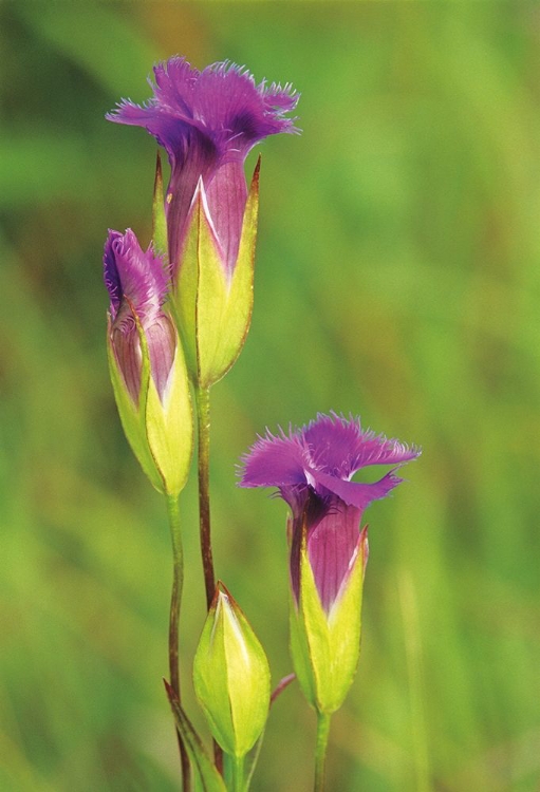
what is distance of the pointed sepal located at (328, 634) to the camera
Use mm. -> approximately 252 millimetres
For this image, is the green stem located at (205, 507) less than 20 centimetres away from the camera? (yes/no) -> no
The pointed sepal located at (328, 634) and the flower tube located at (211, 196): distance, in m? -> approximately 0.07 metres
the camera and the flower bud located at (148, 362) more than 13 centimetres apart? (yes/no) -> yes
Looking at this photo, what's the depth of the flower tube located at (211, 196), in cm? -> approximately 25 centimetres
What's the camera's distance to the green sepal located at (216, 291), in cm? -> approximately 25 centimetres
